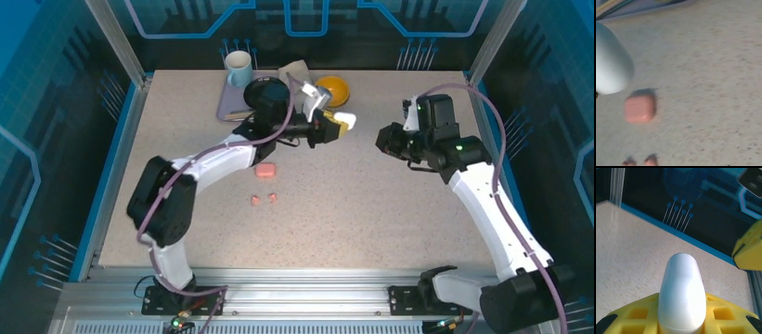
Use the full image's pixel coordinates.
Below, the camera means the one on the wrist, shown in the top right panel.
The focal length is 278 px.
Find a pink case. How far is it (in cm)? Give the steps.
Pixel: (639, 107)
Edges: (640, 95), (640, 122)
Apparent size = 122 − 95 = 27 px
Physical size ≈ 4.2 cm
Distance = focal length × physical size ÷ apparent size = 278 × 4.2 ÷ 27 = 43.2 cm
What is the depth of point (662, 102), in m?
0.432
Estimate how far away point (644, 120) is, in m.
0.427
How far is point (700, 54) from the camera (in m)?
0.405
